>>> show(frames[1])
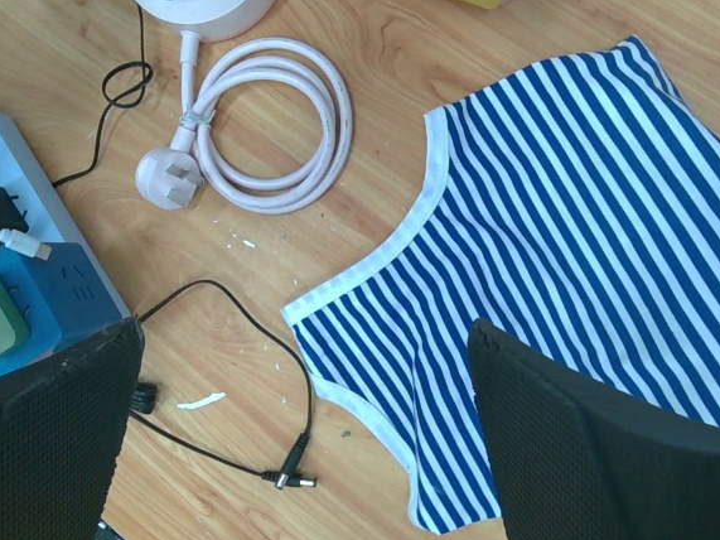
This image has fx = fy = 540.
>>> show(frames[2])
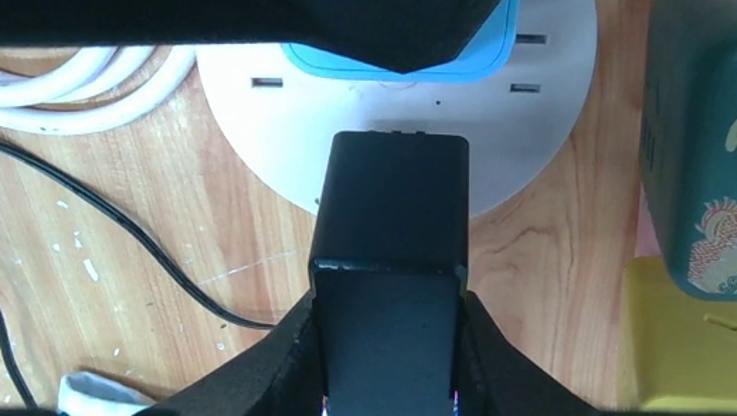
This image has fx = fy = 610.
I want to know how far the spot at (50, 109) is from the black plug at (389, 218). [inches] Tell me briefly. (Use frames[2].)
5.1 inches or so.
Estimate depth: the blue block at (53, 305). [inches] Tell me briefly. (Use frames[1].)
Estimated at 10.6 inches.
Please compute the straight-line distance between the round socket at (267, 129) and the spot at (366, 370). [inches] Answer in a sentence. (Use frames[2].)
The distance is about 2.8 inches.
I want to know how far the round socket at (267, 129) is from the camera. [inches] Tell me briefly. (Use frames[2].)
Somewhere near 6.4 inches.
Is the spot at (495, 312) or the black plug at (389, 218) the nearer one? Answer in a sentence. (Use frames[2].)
That would be the black plug at (389, 218).
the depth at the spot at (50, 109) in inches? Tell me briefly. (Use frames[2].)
Somewhere near 7.6 inches.
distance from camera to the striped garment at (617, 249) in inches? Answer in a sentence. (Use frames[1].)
The striped garment at (617, 249) sits about 11.6 inches away.
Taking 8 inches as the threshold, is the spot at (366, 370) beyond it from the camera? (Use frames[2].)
no
